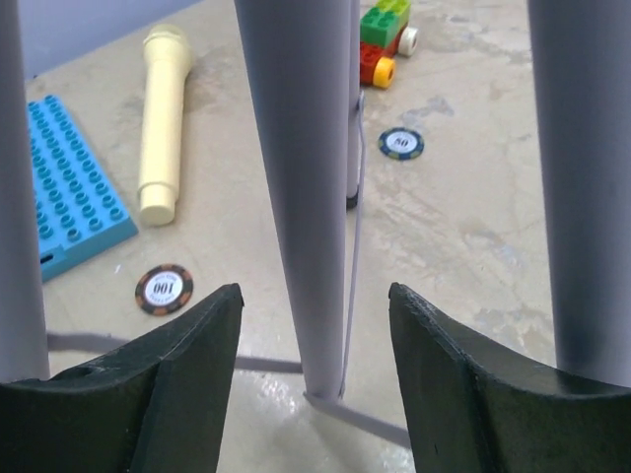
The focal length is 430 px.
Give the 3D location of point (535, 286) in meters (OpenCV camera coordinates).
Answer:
(0.151, 0.034, 0.290)

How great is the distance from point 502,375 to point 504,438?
0.034 ft

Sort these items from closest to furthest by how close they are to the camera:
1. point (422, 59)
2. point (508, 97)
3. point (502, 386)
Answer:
point (502, 386), point (508, 97), point (422, 59)

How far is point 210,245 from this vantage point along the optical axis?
32.0cm

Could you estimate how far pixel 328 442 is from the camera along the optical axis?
0.775 feet

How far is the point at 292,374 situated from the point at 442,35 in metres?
0.415

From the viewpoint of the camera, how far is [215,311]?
0.110 m

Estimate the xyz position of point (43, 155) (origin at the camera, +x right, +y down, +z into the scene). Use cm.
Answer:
(-22.9, -6.8, 35.9)

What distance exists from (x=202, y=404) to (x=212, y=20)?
1.744 feet

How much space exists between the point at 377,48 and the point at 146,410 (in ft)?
1.351

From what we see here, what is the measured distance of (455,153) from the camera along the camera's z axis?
1.215 feet

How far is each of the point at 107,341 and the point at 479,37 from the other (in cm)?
47.8

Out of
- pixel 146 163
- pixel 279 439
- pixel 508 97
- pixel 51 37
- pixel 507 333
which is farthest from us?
pixel 51 37

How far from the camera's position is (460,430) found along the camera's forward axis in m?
0.076

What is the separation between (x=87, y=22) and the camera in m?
0.525

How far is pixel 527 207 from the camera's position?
1.086 ft

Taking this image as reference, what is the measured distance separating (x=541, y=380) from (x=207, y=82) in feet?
1.460

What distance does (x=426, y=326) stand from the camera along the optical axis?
0.334 ft

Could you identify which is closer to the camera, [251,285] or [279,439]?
[279,439]

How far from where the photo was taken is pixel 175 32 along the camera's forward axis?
42.6cm

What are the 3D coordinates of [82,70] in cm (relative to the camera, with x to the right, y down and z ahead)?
(-25.5, -18.2, 46.7)

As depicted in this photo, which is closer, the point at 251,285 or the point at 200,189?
the point at 251,285

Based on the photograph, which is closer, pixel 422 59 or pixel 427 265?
pixel 427 265
